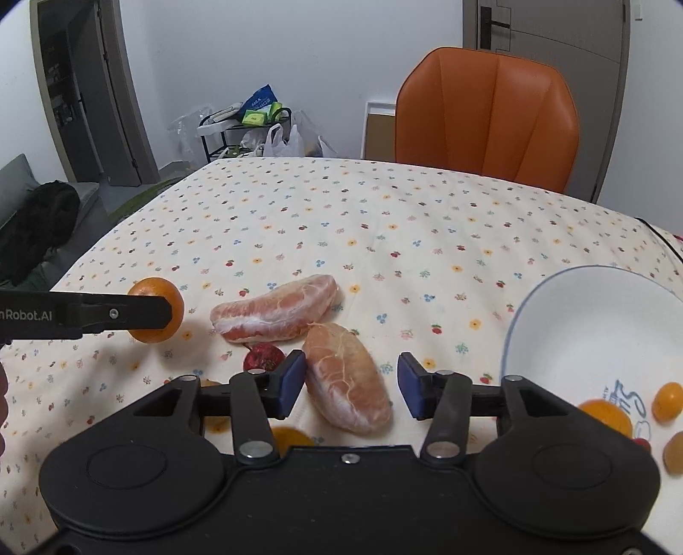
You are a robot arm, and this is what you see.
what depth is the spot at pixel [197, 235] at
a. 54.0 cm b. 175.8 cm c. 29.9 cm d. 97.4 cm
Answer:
c
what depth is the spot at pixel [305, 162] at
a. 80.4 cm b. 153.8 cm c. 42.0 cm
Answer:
c
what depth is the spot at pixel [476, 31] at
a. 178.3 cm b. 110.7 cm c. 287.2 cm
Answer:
b
